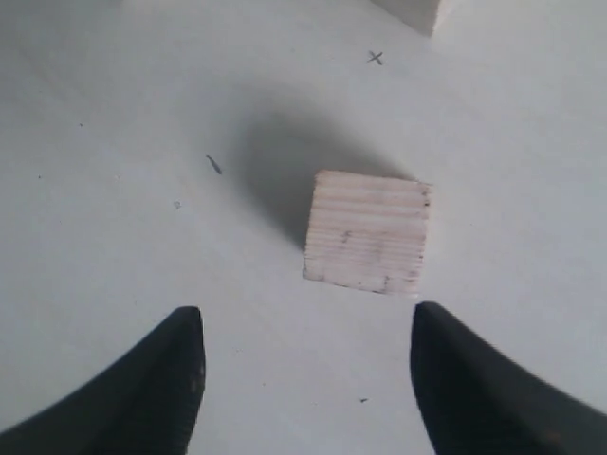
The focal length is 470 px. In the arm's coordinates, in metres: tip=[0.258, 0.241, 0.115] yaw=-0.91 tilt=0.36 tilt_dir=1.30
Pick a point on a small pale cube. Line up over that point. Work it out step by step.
Small pale cube: at (365, 242)
Going straight down, the gripper lands at: (345, 274)
Offset right in the picture ≈ 0.009 m
Offset up in the picture ≈ 0.015 m
Picture right, in the arm's axes = (cos(yaw), sin(yaw)) = (cos(-0.91), sin(-0.91)) = (0.614, -0.790)
Picture up, in the arm's axes = (-sin(yaw), cos(yaw)) = (0.790, 0.614)
Move = offset right × picture right + offset up × picture up = 0.009 × (0.614, -0.790) + 0.015 × (0.790, 0.614) = (0.017, 0.002) m
Goal = tip + move = (0.258, 0.241) + (0.017, 0.002) = (0.275, 0.243) m
Length of the move = √(0.017² + 0.002²) = 0.017 m
Lined up before the move (within 0.02 m)? 0.017 < 0.02, so yes
